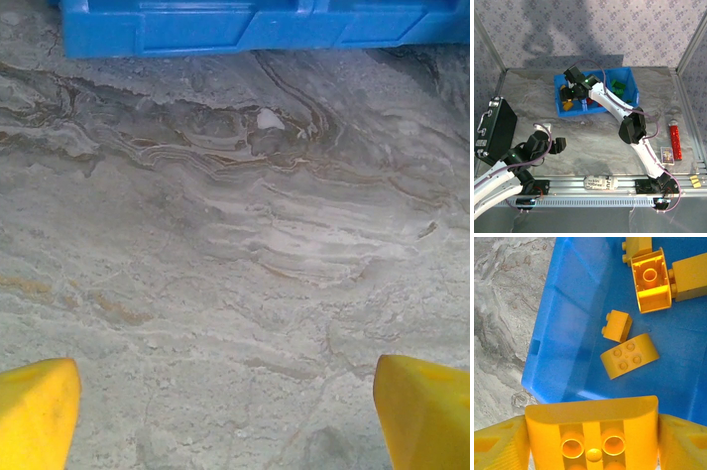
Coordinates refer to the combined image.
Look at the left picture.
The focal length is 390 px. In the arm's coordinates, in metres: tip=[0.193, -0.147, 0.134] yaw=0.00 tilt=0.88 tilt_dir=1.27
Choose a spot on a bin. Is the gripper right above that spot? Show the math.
Bin: at (195, 24)
Where the gripper would land: (146, 383)
Offset right in the picture ≈ 0.008 m
Offset up in the picture ≈ 0.197 m
Picture right, in the arm's axes = (cos(yaw), sin(yaw)) = (cos(0.00), sin(0.00)) = (1.000, 0.000)
Picture up, in the arm's axes = (-sin(yaw), cos(yaw)) = (0.000, 1.000)
Move = offset right × picture right + offset up × picture up = 0.008 × (1.000, 0.000) + 0.197 × (0.000, 1.000) = (0.008, 0.197) m
Goal = tip + move = (0.193, -0.147) + (0.008, 0.197) = (0.201, 0.050) m
Length of the move = √(0.008² + 0.197²) = 0.197 m
Lined up (within 0.02 m)? 0.197 ≥ 0.02, so no
